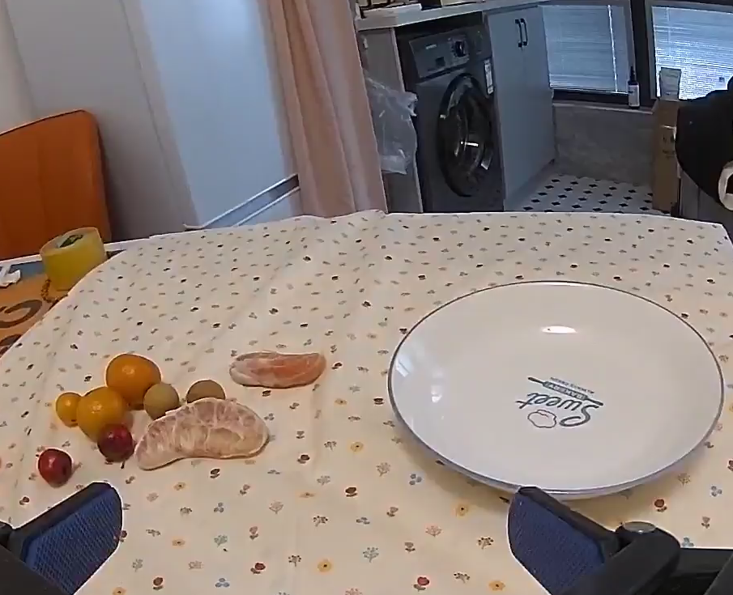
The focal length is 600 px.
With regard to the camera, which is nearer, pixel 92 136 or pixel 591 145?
pixel 92 136

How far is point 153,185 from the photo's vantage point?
3.966ft

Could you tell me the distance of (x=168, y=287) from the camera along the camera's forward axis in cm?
62.2

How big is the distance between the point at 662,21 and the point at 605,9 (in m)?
0.282

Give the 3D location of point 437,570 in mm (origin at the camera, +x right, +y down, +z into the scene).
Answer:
(38, 135, 278)

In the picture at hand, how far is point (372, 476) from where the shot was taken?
1.120 feet

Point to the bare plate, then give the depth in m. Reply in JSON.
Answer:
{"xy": [457, 328], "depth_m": 0.420}

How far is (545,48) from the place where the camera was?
257.7 cm

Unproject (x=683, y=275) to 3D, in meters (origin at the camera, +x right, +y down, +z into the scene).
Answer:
(0.285, -0.024, 0.491)

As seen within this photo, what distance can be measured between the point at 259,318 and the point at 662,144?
2.309 m

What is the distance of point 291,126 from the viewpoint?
138.4 cm

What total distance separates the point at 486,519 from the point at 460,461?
0.038m

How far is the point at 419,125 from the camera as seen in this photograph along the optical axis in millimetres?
1799

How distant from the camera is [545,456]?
33.2 centimetres

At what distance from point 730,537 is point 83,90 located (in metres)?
1.377

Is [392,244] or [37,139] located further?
[37,139]

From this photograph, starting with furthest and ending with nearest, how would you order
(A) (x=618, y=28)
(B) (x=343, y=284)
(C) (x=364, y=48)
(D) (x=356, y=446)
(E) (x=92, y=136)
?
(A) (x=618, y=28) > (C) (x=364, y=48) > (E) (x=92, y=136) > (B) (x=343, y=284) > (D) (x=356, y=446)

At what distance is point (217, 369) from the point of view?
18.44 inches
